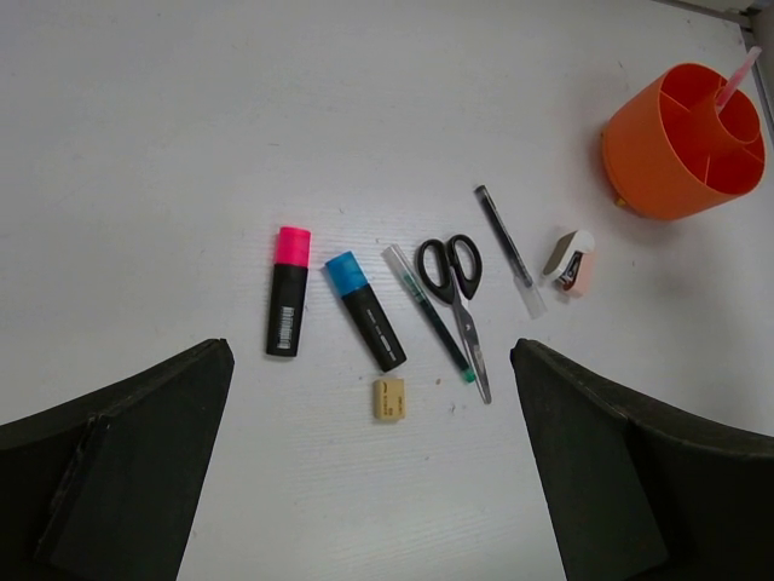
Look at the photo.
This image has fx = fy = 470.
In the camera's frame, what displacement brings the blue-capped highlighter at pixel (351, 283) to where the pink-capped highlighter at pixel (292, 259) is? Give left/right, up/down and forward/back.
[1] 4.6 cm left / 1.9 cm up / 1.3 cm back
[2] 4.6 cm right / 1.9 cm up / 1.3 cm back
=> [1] 4.6 cm left / 1.9 cm up / 1.3 cm back
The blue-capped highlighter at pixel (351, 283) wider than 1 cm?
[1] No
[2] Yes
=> [2] Yes
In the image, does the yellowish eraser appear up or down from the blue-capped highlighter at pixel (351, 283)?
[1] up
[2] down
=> [2] down
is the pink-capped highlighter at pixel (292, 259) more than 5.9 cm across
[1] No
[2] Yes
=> [1] No
